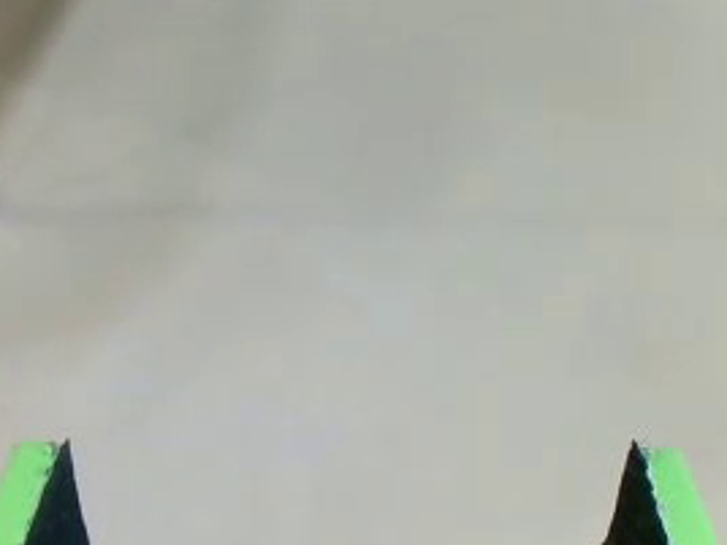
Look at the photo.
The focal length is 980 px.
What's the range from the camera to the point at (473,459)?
~41.4 cm
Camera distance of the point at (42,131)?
~43.4 cm
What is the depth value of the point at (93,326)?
~40.5 cm
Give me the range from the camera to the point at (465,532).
~40.2 cm
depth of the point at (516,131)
~48.0 cm
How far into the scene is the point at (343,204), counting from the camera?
~44.7 cm
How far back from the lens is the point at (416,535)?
~39.7 cm
